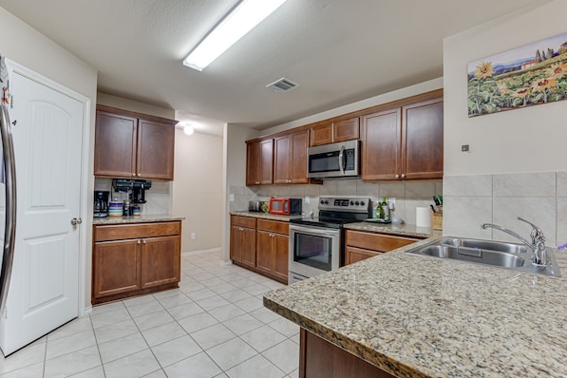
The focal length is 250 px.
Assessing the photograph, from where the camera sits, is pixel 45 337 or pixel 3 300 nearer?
pixel 3 300

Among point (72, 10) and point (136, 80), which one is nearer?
point (72, 10)

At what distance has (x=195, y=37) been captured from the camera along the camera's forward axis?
200cm

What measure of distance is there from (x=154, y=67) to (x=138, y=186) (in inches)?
59.5

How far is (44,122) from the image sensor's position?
2078 mm

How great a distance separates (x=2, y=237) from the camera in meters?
1.11

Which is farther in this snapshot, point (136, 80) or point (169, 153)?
point (169, 153)

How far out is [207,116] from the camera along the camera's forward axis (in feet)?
13.2

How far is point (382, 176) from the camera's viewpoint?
272cm

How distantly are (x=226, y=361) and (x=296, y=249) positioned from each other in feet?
5.16

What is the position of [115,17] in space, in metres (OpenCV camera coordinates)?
(-1.19, -1.22, 1.82)

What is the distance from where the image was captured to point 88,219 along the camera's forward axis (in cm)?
253

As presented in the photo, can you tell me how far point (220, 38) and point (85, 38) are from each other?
1128 millimetres

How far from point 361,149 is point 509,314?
244 centimetres

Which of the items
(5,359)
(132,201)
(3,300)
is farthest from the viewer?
(132,201)

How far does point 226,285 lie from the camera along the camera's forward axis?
330 centimetres

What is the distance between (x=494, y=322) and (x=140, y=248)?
317 centimetres

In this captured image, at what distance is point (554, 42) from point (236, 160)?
12.8 ft

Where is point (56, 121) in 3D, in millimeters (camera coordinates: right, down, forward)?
(-1926, -575, 2178)

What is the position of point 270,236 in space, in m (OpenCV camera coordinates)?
(-0.19, 0.68, 3.59)

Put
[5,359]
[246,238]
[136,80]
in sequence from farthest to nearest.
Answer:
[246,238] > [136,80] > [5,359]

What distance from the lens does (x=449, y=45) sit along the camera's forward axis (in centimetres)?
197

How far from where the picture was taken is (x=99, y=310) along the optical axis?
2.55 metres
